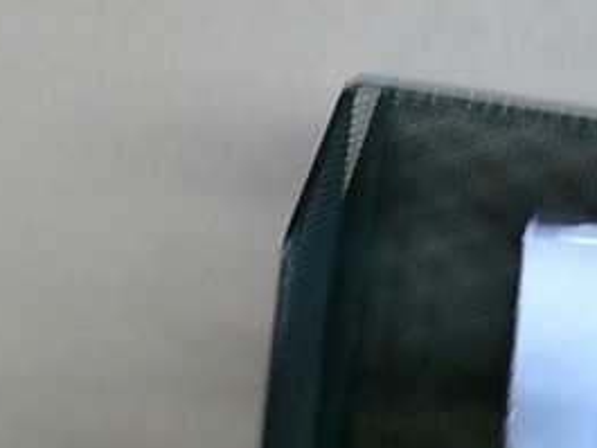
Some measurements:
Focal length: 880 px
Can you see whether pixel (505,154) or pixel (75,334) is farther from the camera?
pixel (75,334)
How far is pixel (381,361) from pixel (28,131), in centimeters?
18.8 cm
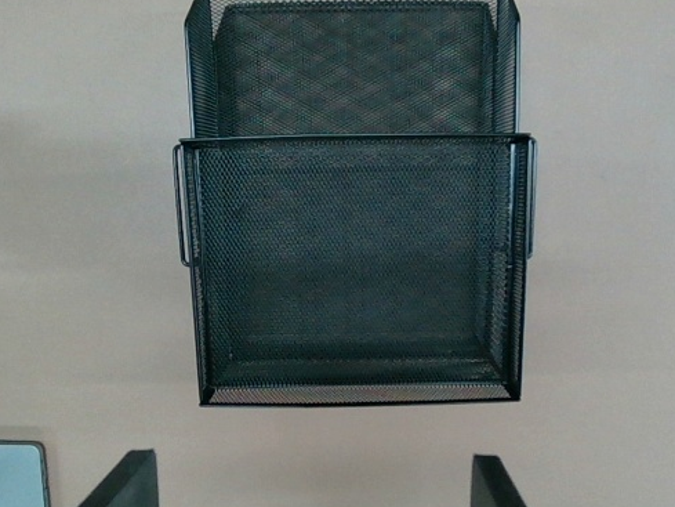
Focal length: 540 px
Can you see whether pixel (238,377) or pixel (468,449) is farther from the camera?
pixel (468,449)
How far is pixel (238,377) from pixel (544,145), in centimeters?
36.5 cm
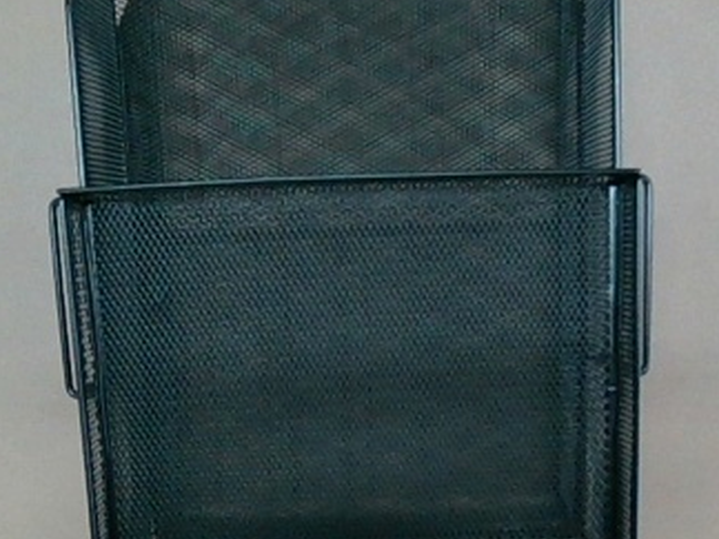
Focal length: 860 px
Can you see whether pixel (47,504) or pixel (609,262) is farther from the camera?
pixel (47,504)
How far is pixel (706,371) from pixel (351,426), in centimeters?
22.3 cm
